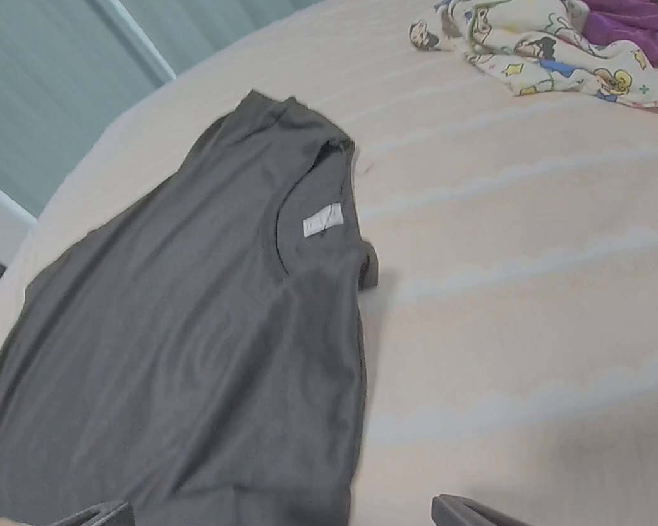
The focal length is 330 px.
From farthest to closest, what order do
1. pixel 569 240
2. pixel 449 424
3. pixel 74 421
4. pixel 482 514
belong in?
pixel 74 421 → pixel 569 240 → pixel 449 424 → pixel 482 514

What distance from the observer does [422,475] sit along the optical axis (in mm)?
124

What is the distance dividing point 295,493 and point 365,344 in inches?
3.43

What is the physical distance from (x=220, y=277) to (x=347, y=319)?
130mm

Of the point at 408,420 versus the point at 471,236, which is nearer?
the point at 408,420

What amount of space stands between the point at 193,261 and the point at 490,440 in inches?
10.43

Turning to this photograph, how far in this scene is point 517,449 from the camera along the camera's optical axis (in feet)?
0.390

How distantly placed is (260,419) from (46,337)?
0.363 m

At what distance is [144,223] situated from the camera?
0.374 m

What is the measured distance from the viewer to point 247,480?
0.140 m

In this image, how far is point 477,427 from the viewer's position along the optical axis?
131 mm

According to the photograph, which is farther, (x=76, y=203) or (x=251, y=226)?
(x=76, y=203)

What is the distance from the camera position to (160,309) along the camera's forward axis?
0.260 meters

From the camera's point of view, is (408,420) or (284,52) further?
(284,52)

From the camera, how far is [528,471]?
4.40 inches

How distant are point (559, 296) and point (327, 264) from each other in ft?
0.410

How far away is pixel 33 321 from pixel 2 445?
0.202 meters

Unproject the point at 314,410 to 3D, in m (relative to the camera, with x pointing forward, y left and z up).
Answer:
(0.155, 0.006, -0.074)

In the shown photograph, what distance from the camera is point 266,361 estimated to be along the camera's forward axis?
180mm

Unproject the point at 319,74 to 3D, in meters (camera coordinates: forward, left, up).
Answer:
(0.483, 0.007, 0.285)

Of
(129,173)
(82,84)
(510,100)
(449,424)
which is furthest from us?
(82,84)

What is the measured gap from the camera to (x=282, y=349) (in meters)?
0.180

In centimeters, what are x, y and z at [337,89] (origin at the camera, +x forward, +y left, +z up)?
(41.6, -1.6, 22.3)
